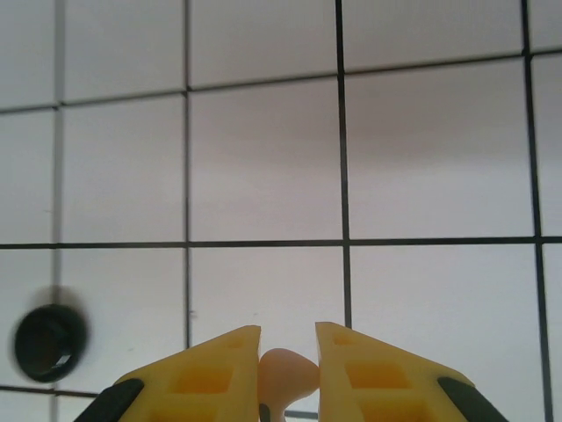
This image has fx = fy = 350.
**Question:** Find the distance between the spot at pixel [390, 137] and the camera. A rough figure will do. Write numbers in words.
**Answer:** Eight inches.

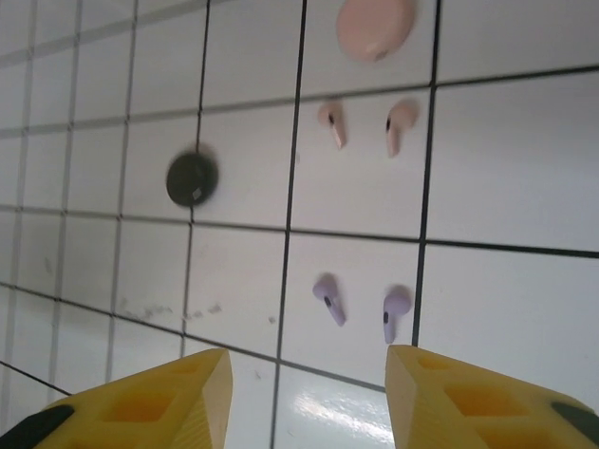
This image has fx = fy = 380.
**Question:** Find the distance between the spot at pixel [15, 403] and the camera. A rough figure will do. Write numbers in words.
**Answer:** Eighteen inches.

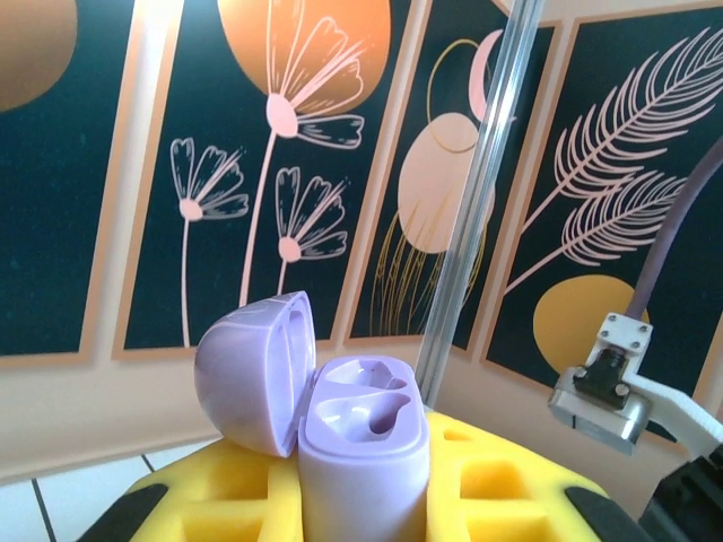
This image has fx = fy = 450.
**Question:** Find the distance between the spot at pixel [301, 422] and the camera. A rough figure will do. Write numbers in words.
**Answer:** Three inches.

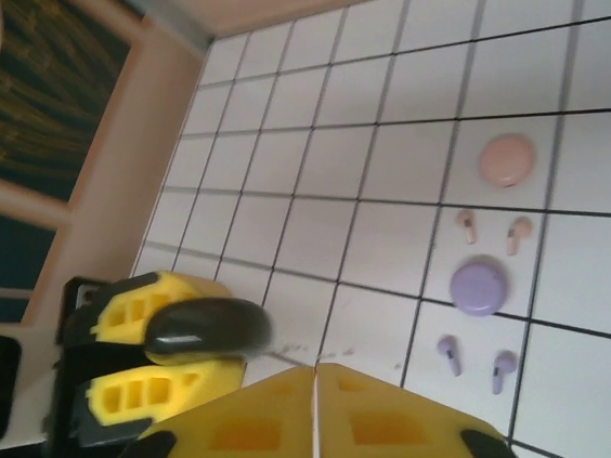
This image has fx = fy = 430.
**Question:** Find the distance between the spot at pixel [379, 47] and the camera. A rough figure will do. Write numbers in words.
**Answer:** Twenty-two inches.

